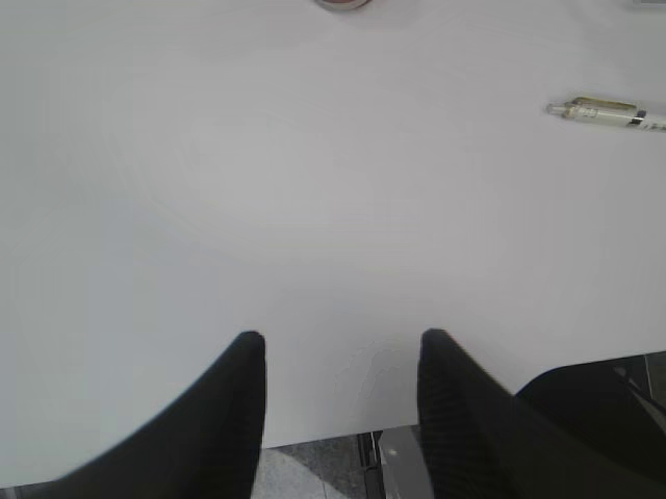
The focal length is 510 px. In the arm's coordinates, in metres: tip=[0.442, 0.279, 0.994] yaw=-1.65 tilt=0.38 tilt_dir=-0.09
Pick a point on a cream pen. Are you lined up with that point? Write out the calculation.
Cream pen: pixel (610, 112)
Spot straight below the gripper: (337, 282)
Gap right in the picture ≈ 0.179 m
Gap up in the picture ≈ 0.114 m
Picture right, in the arm's axes = (cos(yaw), sin(yaw)) = (cos(-1.65), sin(-1.65)) = (-0.079, -0.997)
Picture up, in the arm's axes = (-sin(yaw), cos(yaw)) = (0.997, -0.079)
Move = gap right × picture right + gap up × picture up = 0.179 × (-0.079, -0.997) + 0.114 × (0.997, -0.079) = (0.100, -0.187) m
New position = tip + move = (0.442, 0.279) + (0.100, -0.187) = (0.542, 0.092) m
Length of the move = √(0.100² + (-0.187)²) = 0.212 m
Lined up (within 0.02 m)? 0.212 ≥ 0.02, so no
